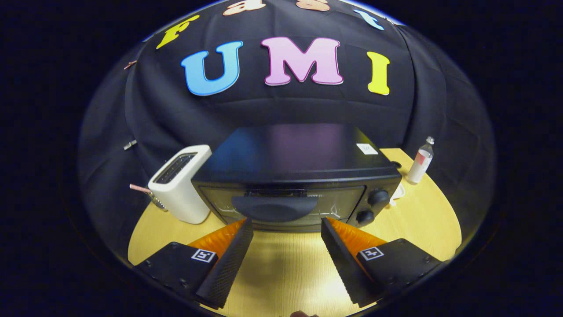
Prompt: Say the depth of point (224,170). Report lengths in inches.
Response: approx. 7.8 inches

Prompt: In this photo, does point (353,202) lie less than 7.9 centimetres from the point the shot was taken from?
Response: no

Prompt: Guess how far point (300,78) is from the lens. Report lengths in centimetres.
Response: approx. 56.3 centimetres

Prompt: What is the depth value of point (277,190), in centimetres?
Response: approx. 17.6 centimetres

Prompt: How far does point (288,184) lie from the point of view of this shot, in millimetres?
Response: approx. 170 millimetres

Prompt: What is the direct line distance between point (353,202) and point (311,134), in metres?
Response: approx. 0.177 metres

